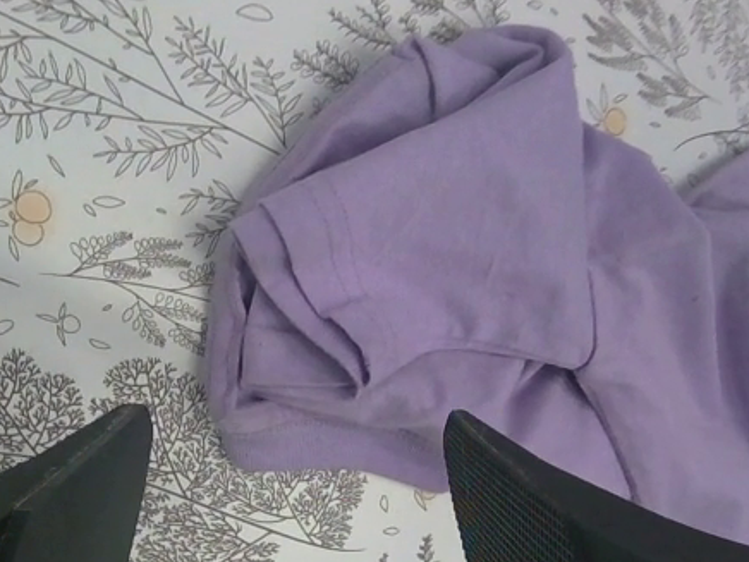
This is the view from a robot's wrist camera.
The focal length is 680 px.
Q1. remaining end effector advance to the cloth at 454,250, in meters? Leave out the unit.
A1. 0.080

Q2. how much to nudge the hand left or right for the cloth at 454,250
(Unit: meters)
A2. 0.051 right

